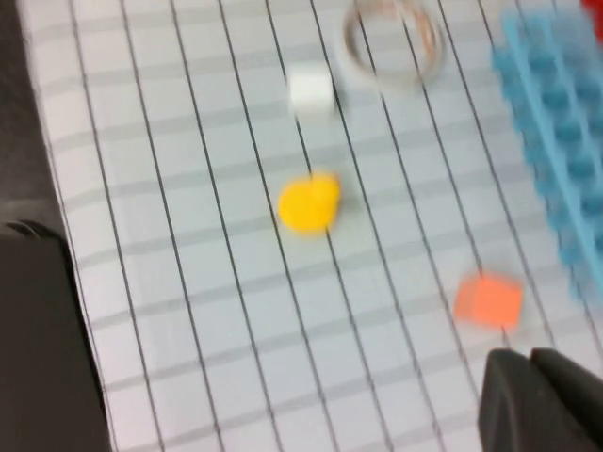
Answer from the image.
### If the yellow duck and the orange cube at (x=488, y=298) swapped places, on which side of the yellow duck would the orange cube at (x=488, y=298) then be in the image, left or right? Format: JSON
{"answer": "left"}

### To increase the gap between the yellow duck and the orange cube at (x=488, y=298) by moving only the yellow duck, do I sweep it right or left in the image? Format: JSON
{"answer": "left"}

